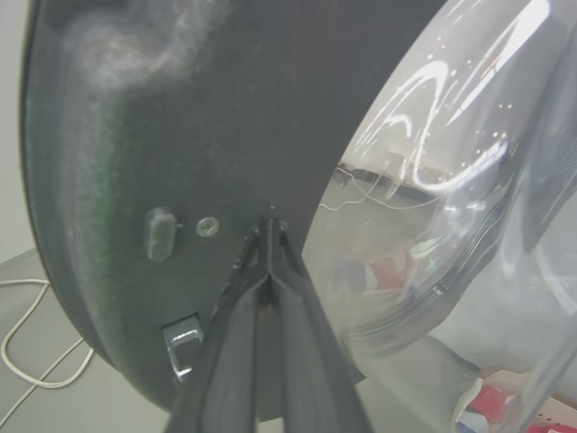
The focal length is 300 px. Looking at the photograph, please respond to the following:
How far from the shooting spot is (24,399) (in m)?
0.49

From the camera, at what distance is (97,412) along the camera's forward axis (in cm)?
49.3

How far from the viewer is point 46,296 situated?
0.66 metres

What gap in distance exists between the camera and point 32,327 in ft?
1.95

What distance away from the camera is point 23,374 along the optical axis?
0.52 m
